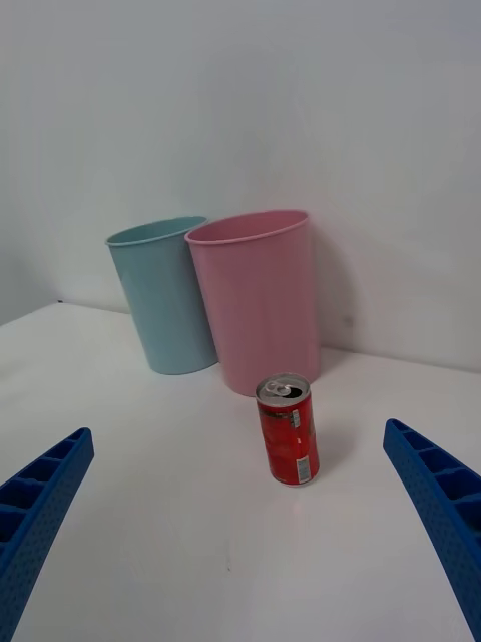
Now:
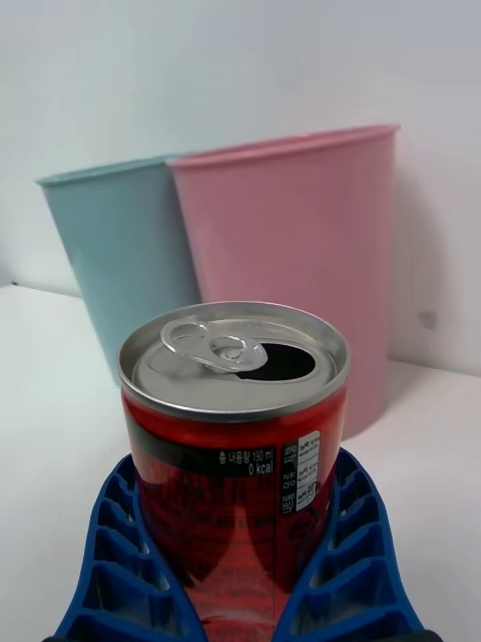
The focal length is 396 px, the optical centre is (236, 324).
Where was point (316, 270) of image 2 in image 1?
[264, 295]
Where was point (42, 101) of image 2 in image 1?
[94, 175]
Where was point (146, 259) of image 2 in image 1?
[172, 288]
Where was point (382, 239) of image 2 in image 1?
[301, 277]
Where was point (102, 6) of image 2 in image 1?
[140, 125]
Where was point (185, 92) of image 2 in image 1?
[194, 179]
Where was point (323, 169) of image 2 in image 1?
[263, 246]
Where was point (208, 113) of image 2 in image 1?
[209, 193]
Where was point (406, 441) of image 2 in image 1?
[325, 392]
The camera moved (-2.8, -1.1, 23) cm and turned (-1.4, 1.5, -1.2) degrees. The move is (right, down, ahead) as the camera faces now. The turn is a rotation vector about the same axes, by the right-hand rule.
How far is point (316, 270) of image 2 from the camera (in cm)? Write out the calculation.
Same point in image 1: (264, 295)
Lens distortion: small
With the camera's turn undone = (264, 295) rotated by (1.4, -1.5, 1.2) degrees = (254, 286)
Disparity in x = 254 - 316 = -62 px
Pixels from centre = 254 - 236 = 18 px
Depth = (focal length * move right - pixels from centre * move ahead) / disparity = (396 * (-2.8) - 18 * 23) / (-62) = (-1108.8 - 414) / (-62) = -1522.8 / (-62) = 24.6 cm
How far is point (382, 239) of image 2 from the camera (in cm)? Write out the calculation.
Same point in image 1: (301, 277)
Lens distortion: small
With the camera's turn undone = (301, 277) rotated by (1.4, -1.5, 1.2) degrees = (292, 269)
Disparity in x = 292 - 382 = -90 px
Pixels from centre = 292 - 236 = 56 px
Depth = (focal length * move right - pixels from centre * move ahead) / disparity = (396 * (-2.8) - 56 * 23) / (-90) = (-1108.8 - 1288) / (-90) = -2396.8 / (-90) = 26.6 cm
